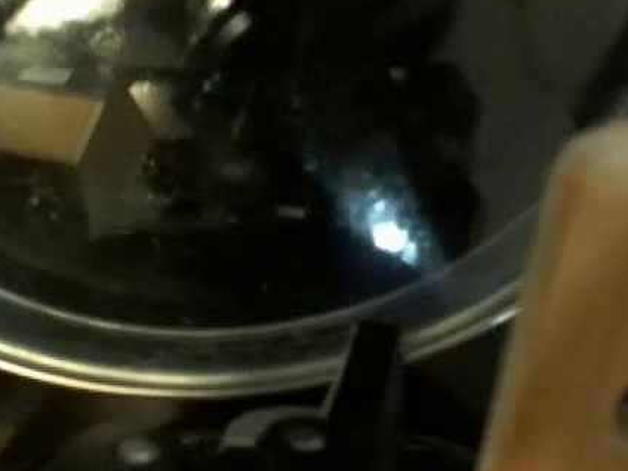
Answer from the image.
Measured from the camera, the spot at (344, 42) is 21.4 cm away.
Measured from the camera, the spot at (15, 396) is 22.3 cm away.
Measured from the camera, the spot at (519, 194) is 22.0 cm away.
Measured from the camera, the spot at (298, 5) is 21.2 cm away.
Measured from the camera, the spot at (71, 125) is 21.4 cm away.
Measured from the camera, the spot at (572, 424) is 9.4 cm away.
